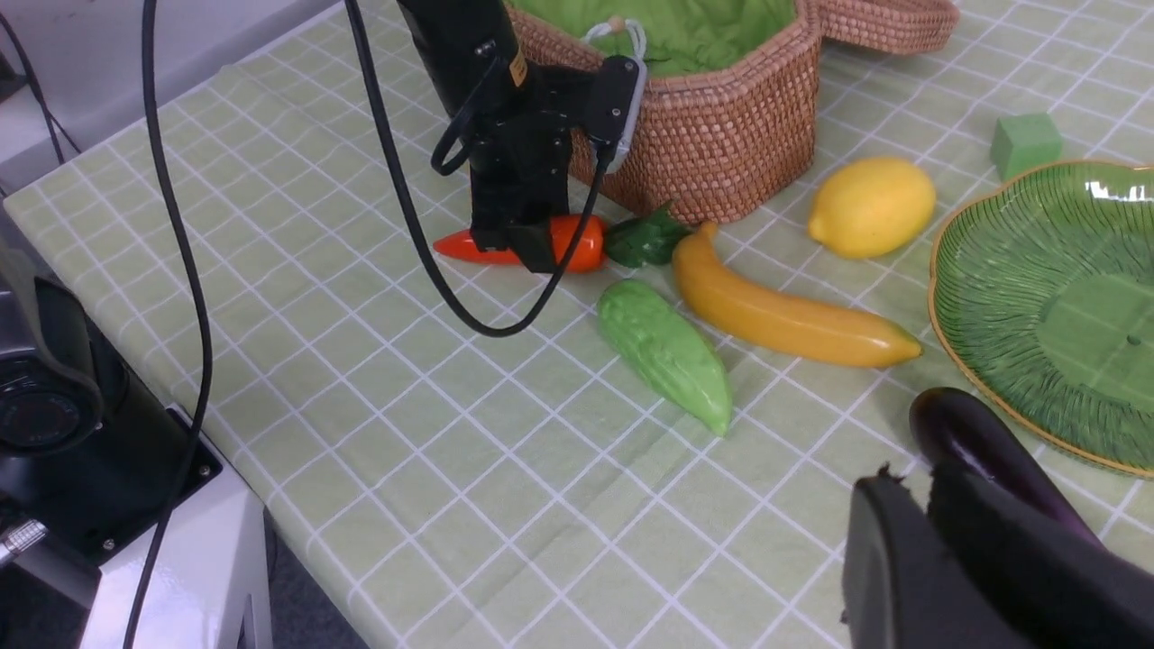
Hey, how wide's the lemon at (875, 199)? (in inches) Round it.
3

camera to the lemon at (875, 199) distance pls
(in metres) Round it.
0.56

